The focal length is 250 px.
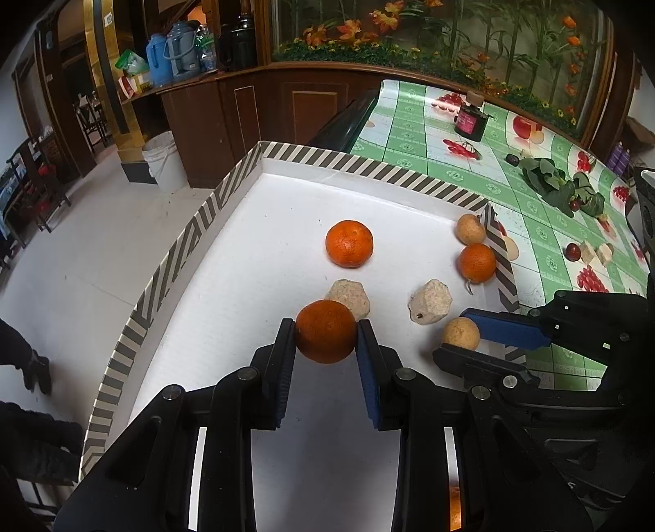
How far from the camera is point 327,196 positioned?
221 mm

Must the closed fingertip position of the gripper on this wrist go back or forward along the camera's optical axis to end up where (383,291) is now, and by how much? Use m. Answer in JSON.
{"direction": "forward", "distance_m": 0.040}

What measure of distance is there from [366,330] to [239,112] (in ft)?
4.447

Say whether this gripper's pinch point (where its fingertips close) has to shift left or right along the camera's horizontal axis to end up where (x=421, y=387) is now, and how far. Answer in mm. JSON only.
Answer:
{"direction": "right", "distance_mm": 32}

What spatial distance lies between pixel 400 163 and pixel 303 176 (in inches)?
5.49

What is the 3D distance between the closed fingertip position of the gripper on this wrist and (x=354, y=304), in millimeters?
27

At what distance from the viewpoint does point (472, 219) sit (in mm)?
190

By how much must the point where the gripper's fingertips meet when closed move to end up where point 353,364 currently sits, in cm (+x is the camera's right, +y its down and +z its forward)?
(1.8, 2.2, 0.9)

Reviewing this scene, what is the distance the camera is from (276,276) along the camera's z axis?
0.557ft

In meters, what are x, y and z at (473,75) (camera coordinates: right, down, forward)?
(0.708, -0.907, 0.774)

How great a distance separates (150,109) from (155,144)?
27.3cm

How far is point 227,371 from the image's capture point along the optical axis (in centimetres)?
12.9

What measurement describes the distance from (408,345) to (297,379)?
0.236 feet

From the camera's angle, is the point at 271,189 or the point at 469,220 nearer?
the point at 469,220

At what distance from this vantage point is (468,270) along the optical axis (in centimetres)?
16.9

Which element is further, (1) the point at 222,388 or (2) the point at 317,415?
(2) the point at 317,415

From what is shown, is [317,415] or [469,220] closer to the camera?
[317,415]

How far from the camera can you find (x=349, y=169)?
21.2cm

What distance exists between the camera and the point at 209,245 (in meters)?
0.174

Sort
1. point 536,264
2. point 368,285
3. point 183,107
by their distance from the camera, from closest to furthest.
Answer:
point 368,285
point 536,264
point 183,107

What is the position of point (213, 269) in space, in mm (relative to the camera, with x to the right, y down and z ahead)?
(-78, 2, 166)

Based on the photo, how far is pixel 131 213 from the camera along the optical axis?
4.360ft

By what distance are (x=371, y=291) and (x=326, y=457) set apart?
110 mm

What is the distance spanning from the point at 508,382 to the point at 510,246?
7.49 inches

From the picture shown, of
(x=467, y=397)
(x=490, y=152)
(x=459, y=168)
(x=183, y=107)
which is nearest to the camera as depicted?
(x=467, y=397)

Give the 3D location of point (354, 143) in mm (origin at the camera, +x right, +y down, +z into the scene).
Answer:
(40, -162, 302)

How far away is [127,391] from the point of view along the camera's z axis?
0.099 meters
